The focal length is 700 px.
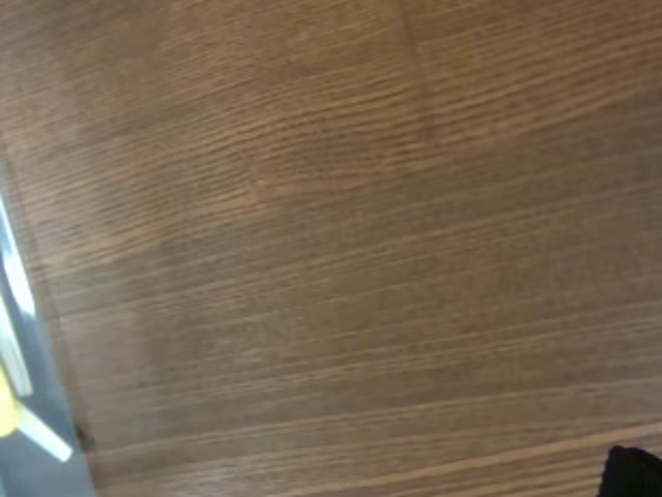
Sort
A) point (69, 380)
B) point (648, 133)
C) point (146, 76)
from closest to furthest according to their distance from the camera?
point (648, 133), point (146, 76), point (69, 380)

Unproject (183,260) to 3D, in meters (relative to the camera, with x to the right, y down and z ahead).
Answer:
(-0.064, 0.005, 0.297)

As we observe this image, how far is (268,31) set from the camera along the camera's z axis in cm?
28.1

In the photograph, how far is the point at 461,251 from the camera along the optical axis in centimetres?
28.2

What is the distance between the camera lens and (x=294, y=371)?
296 mm

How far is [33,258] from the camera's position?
306 millimetres

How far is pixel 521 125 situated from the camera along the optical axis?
0.897ft

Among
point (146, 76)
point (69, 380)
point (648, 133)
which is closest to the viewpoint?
point (648, 133)

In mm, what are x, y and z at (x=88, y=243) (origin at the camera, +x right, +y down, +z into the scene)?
(-108, -2, 302)

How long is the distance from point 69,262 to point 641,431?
0.245 meters

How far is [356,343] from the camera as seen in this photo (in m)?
0.291

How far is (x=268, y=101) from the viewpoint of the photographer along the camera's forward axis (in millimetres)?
284

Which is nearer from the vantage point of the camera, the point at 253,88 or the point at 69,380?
the point at 253,88

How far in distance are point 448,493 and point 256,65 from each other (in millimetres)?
193

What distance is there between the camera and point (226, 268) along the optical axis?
0.967 feet

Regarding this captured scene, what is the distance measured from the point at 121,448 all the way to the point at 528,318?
0.185m

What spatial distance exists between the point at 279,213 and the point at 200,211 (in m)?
0.035

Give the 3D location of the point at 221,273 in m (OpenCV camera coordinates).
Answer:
(-0.047, 0.010, 0.295)

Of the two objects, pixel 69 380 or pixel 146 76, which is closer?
pixel 146 76

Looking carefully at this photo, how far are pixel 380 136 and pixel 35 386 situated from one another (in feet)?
0.636

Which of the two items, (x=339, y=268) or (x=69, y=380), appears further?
(x=69, y=380)

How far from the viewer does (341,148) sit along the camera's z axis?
0.283 m
